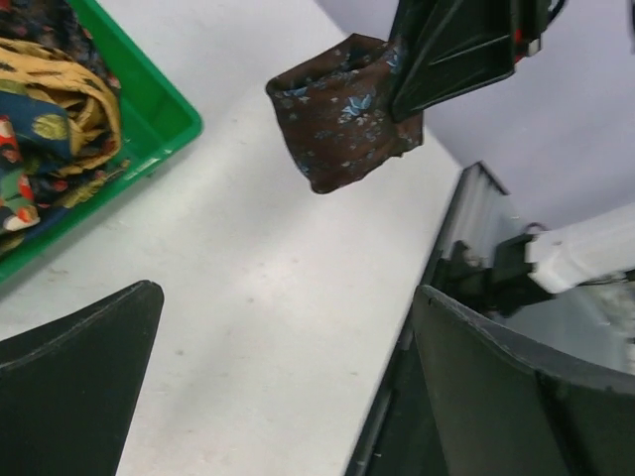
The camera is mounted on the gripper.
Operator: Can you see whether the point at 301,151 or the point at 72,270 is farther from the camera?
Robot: The point at 72,270 lies farther out.
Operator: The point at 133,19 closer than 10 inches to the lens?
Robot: No
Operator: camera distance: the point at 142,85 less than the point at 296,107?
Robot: No
